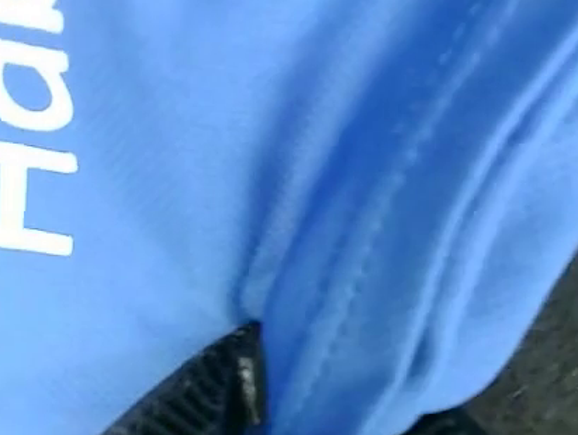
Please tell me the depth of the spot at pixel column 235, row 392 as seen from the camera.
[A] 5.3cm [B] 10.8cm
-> B
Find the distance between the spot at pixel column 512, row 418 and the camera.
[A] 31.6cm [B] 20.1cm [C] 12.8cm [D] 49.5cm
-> C
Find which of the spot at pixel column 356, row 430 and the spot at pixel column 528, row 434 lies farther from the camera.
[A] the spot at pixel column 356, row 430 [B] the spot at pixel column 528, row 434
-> B
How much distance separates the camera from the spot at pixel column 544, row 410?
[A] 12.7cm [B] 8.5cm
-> A
